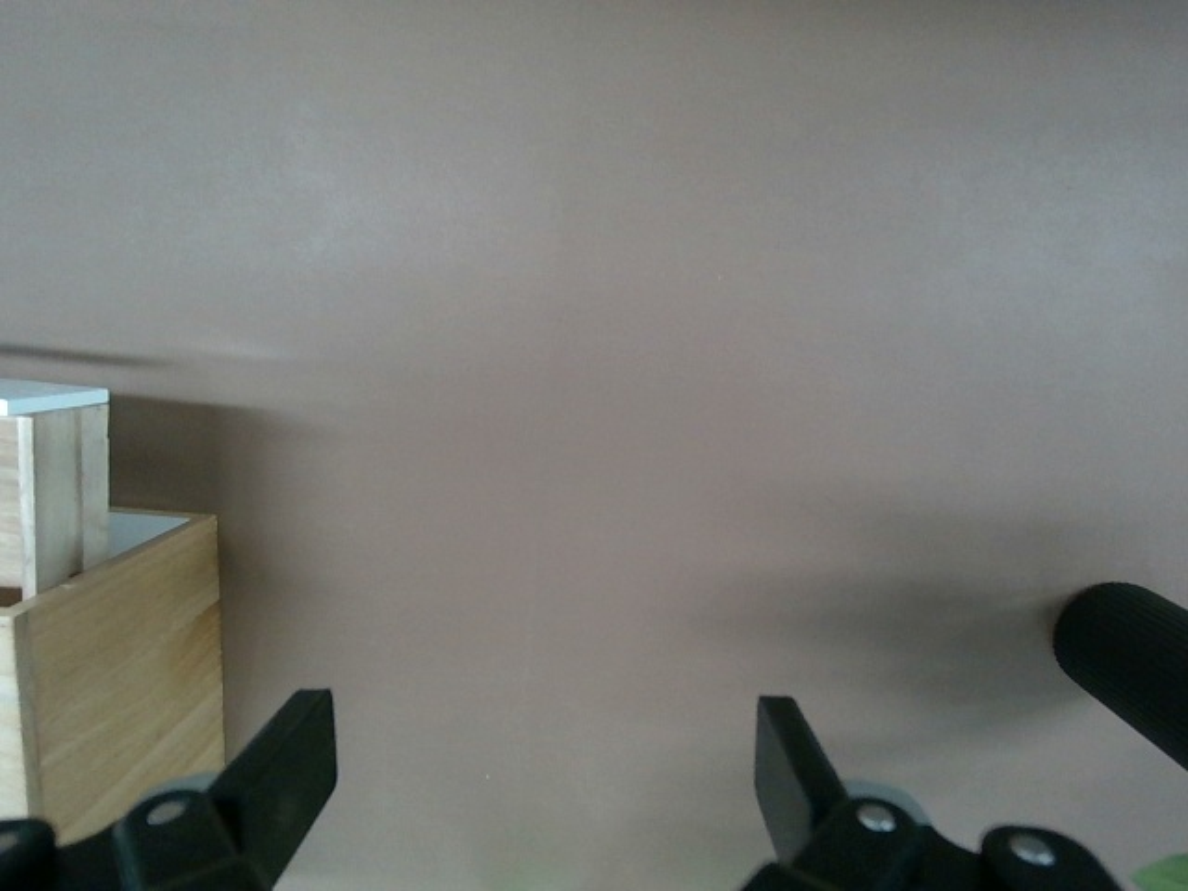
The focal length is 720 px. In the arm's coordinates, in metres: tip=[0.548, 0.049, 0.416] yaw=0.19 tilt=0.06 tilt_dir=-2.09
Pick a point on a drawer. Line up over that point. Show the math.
Drawer: at (52, 476)
Spot straight below the gripper: (598, 441)
Error right in the picture ≈ -0.321 m
Error up in the picture ≈ 0.006 m (as if seen from straight overhead; perspective puts the point's pixel below the landing spot)
Picture right, in the arm's axes = (cos(yaw), sin(yaw)) = (cos(0.19), sin(0.19)) = (0.982, 0.189)
Picture up, in the arm's axes = (-sin(yaw), cos(yaw)) = (-0.189, 0.982)
Move = error right × picture right + error up × picture up = -0.321 × (0.982, 0.189) + 0.006 × (-0.189, 0.982) = (-0.316, -0.055) m
Target = tip + move = (0.548, 0.049) + (-0.316, -0.055) = (0.232, -0.006) m
Distance to move = √((-0.316)² + (-0.055)²) = 0.321 m
Lined up already (within 0.02 m)? 0.321 ≥ 0.02, so no
